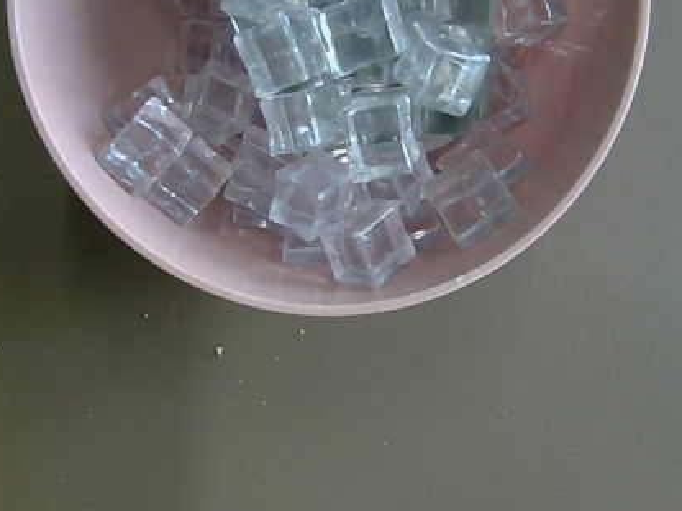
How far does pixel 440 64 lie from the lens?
24.5cm

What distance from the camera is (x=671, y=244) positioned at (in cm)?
34.7

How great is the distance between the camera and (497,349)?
0.344 metres

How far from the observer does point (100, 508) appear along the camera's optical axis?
1.102 ft

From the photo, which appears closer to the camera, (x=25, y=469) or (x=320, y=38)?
(x=320, y=38)

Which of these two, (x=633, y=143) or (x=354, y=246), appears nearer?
(x=354, y=246)

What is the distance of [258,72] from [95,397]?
171 millimetres

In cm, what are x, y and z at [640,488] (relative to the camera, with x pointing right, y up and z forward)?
(13.4, -10.5, 35.1)

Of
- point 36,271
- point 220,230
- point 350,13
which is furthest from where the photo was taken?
point 36,271

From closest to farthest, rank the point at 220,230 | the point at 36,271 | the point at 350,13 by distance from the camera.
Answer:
the point at 350,13
the point at 220,230
the point at 36,271

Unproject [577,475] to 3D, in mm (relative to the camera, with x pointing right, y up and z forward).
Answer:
(106, -99, 349)

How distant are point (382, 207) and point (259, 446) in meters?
0.140

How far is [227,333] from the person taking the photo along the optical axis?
0.336 metres

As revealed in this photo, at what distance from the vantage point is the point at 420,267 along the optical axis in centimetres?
26.3

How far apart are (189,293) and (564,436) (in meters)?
0.180

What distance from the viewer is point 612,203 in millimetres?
345

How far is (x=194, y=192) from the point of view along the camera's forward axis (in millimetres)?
272

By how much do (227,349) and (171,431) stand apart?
4.5 cm

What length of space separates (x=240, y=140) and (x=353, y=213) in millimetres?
54

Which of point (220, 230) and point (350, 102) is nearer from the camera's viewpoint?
point (350, 102)

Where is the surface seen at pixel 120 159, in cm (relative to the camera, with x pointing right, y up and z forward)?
(-7.7, 3.3, 26.0)

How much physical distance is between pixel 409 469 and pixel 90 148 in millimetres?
197

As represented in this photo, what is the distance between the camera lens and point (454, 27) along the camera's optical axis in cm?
25.2
